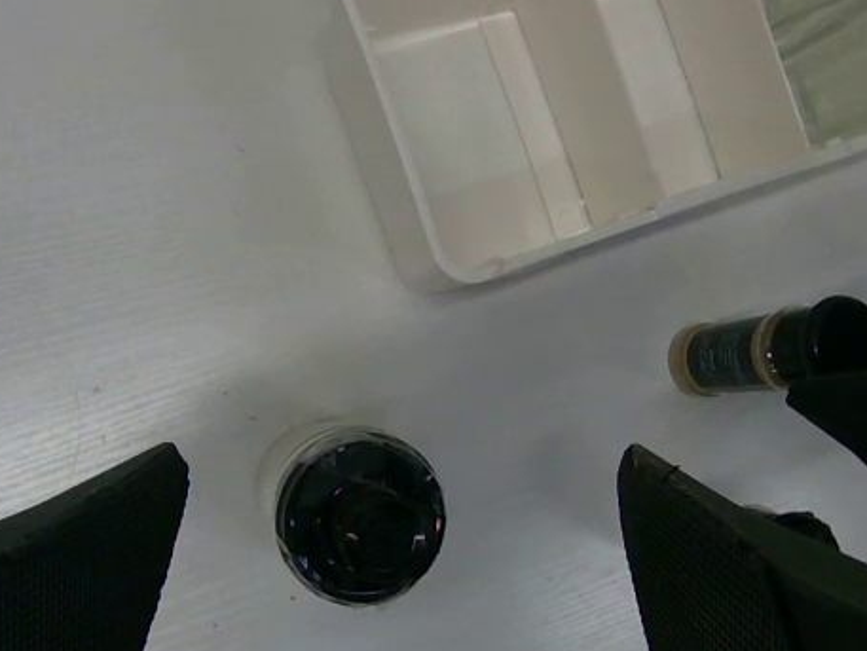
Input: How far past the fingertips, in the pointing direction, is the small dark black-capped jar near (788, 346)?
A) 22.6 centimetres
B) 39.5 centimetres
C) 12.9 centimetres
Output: C
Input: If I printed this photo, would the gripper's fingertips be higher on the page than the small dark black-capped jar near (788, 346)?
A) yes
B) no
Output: B
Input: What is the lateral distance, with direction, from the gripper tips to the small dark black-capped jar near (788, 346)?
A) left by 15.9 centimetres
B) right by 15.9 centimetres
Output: B
